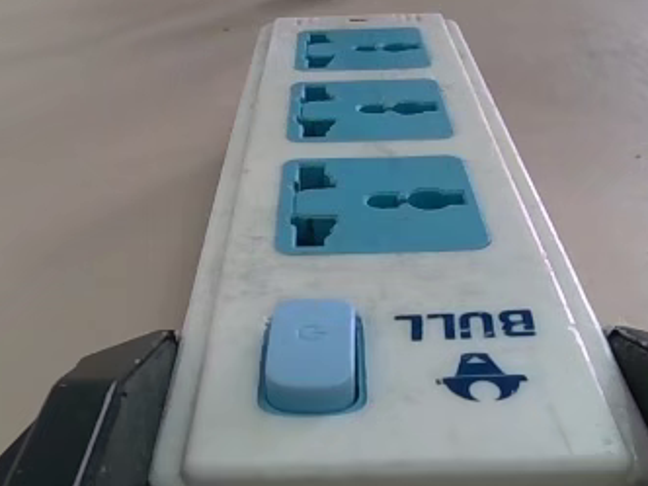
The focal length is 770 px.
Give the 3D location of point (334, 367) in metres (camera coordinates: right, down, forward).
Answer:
(0.001, 0.015, 0.089)

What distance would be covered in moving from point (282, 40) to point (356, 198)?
9.1 cm

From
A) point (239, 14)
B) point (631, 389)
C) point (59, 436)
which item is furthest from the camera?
point (239, 14)

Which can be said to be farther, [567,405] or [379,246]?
[379,246]

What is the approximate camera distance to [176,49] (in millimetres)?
321

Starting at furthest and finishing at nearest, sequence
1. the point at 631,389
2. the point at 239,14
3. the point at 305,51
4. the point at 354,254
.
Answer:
the point at 239,14 > the point at 305,51 > the point at 354,254 > the point at 631,389

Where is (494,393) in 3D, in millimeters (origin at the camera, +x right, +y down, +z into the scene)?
(20, 18, 88)

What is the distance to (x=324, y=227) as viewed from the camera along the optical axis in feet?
0.419

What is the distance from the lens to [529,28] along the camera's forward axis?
1.051 feet

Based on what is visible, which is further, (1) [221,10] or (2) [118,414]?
(1) [221,10]

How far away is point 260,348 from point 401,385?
0.061 ft

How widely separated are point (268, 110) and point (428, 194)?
0.164 ft

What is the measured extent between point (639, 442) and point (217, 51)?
0.870ft

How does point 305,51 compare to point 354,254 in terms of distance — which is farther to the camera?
point 305,51

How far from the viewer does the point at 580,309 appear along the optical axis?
10.3cm

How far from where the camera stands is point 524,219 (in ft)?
0.407

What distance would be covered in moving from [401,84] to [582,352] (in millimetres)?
98

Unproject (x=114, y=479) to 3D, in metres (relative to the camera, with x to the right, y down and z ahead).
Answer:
(-0.020, 0.022, 0.070)

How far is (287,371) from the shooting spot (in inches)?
3.47

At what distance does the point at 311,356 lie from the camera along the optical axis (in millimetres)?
91

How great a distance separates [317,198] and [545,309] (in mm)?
46

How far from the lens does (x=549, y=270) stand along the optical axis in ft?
0.364

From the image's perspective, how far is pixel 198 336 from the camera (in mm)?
101
